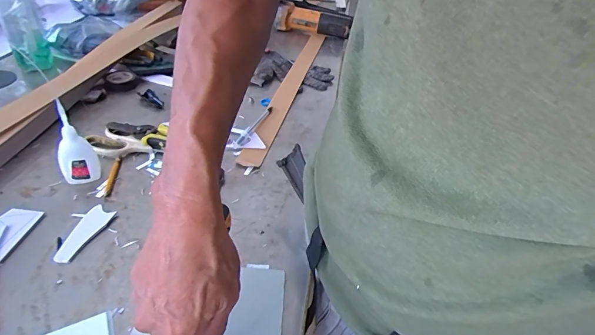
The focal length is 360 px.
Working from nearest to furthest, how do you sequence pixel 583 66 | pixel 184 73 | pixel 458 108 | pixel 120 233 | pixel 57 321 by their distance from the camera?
pixel 583 66, pixel 458 108, pixel 184 73, pixel 57 321, pixel 120 233

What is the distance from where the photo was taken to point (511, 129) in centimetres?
16.9

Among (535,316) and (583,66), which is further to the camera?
(535,316)

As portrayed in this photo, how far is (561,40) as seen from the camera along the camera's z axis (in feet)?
0.43

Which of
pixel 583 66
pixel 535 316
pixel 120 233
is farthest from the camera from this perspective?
pixel 120 233

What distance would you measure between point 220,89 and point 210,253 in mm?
126

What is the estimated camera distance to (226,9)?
0.29m

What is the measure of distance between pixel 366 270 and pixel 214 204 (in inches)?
4.88

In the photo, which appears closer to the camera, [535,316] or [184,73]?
[535,316]

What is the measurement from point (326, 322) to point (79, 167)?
1.205 feet

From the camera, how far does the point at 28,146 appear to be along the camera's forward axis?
1.778 ft

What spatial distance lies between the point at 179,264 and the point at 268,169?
0.31 m

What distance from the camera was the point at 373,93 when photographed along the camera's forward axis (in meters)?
0.25

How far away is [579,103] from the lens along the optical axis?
137 mm

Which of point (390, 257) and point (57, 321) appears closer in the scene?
point (390, 257)

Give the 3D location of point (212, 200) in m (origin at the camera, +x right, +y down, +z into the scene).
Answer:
(-0.060, 0.023, 0.256)

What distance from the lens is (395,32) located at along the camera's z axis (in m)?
0.20

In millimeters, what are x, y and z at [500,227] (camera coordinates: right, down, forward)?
(103, 31, 184)

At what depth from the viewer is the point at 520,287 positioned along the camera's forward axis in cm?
20.7

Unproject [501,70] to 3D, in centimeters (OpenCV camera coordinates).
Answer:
(8.8, -4.2, 15.7)

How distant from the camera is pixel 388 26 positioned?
20.2 cm

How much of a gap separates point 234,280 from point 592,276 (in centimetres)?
22.1

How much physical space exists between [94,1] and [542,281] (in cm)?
115.9
